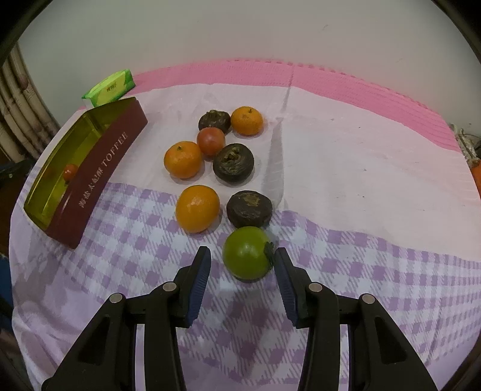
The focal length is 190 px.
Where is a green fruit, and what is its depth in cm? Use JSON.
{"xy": [244, 258], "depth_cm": 11.6}
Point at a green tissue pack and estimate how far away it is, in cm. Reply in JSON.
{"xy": [114, 86], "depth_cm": 31.5}
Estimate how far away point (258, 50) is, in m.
0.32
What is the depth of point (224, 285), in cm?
13.4
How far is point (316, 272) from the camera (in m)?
0.13
